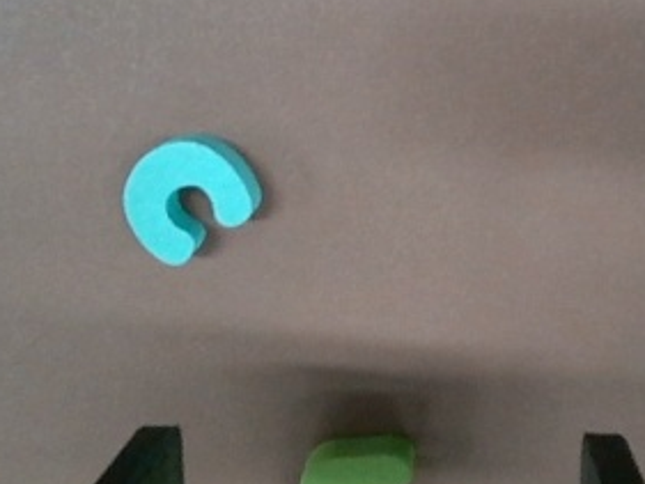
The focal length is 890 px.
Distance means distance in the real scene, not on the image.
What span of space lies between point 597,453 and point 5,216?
12.8cm

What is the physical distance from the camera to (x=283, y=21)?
0.174 meters

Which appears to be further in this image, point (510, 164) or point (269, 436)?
point (269, 436)

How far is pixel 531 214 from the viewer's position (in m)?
0.176

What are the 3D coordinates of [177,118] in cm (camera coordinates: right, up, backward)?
(-2.9, 2.5, -18.3)

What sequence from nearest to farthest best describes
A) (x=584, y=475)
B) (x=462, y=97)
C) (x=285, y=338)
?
(x=584, y=475) < (x=462, y=97) < (x=285, y=338)

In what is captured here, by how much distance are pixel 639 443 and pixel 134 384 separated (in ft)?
0.357

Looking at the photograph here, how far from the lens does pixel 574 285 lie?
17.9cm

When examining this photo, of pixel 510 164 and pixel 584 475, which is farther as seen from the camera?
pixel 510 164

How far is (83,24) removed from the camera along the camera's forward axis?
0.181m

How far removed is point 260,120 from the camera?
0.591 ft

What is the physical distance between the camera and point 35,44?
0.603 feet

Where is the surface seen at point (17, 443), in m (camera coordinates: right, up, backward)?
(-0.066, -0.044, -0.211)

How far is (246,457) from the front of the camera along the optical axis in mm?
202

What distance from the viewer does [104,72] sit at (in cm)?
18.3

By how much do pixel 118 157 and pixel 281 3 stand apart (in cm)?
4.7

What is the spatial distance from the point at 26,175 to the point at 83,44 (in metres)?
0.030

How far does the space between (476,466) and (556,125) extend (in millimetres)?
76

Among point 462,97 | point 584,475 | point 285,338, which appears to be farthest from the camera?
point 285,338

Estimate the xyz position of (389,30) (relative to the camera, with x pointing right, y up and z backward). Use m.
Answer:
(0.013, 0.041, -0.171)

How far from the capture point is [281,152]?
18.1 cm

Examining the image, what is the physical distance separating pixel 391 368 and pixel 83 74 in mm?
87
